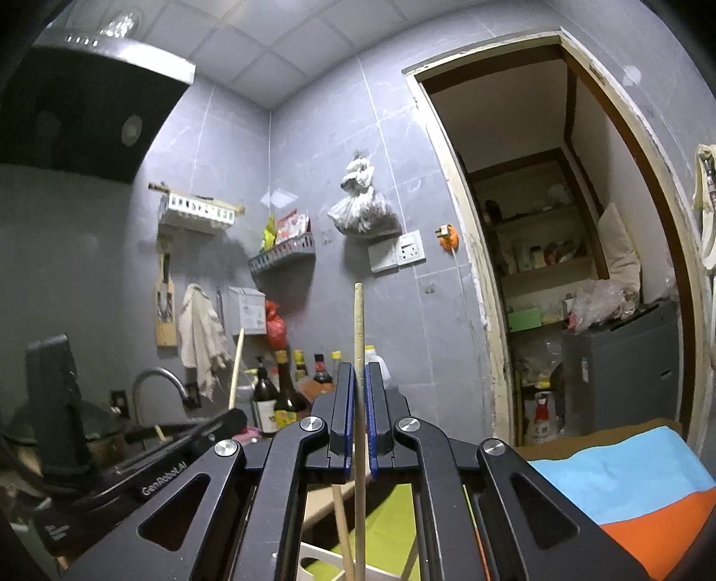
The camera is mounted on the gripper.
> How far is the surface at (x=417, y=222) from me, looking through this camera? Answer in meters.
Estimated at 0.76 m.
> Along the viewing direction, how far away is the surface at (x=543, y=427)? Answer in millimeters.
I'd say 1193 mm.
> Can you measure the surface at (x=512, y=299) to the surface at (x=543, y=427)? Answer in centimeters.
It's about 92 cm.
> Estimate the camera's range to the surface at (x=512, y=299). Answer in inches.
It's roughly 68 in from the lens.
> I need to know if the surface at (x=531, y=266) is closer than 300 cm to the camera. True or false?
true
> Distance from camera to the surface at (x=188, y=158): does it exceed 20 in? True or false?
true
